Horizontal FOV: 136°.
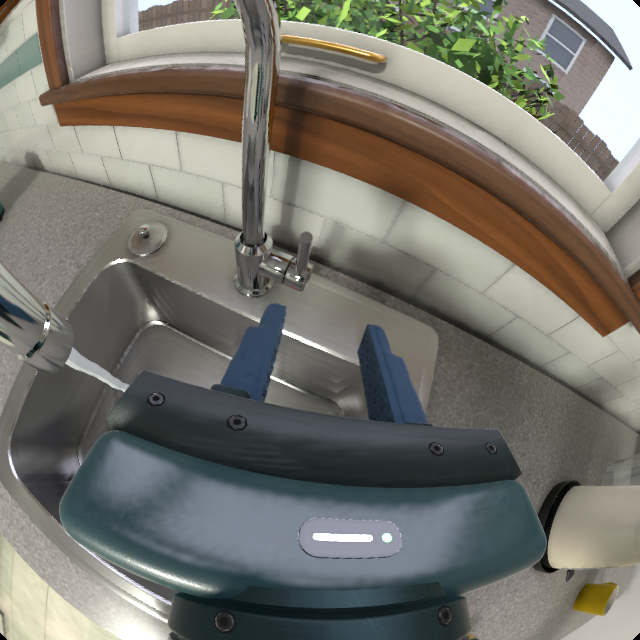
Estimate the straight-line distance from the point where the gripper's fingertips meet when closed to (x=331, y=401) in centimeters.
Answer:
34.1

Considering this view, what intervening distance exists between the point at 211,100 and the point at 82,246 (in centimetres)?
32.2

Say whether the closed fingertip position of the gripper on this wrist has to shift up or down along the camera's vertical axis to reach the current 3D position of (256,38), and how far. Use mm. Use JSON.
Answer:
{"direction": "up", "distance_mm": 167}

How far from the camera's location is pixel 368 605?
0.022 metres

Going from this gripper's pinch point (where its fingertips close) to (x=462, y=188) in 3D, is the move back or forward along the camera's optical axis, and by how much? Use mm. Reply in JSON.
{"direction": "forward", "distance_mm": 58}

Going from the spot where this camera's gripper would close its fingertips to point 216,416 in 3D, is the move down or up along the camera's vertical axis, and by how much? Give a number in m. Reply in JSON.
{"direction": "down", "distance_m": 0.016}

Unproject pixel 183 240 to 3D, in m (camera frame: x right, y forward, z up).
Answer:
(-0.202, 0.353, 0.118)

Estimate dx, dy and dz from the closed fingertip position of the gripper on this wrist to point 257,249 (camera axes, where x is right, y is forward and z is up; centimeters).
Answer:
(-6.7, 11.6, 7.9)

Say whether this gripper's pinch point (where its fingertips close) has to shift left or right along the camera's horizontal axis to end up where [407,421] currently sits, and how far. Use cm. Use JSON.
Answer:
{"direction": "right", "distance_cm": 2.8}

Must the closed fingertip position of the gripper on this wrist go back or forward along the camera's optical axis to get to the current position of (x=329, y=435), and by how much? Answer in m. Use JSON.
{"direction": "back", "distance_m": 0.093}

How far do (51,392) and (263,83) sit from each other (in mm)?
468

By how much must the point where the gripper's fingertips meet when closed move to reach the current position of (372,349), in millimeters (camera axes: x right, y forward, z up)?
(23, -25, -9)

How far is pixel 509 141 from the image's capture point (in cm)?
20.5

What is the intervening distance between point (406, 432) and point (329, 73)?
12.05 inches

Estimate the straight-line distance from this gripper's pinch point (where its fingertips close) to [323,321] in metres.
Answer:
0.185

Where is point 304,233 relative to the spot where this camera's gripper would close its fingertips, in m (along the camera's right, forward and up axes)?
(-0.014, 0.045, 0.071)

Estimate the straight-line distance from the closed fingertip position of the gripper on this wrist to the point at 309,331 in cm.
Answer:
17.6

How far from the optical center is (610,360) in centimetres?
28.5

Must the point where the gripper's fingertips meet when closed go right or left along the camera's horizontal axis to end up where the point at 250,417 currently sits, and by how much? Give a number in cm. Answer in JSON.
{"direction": "left", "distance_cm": 1.8}

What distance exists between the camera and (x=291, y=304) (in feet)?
1.115
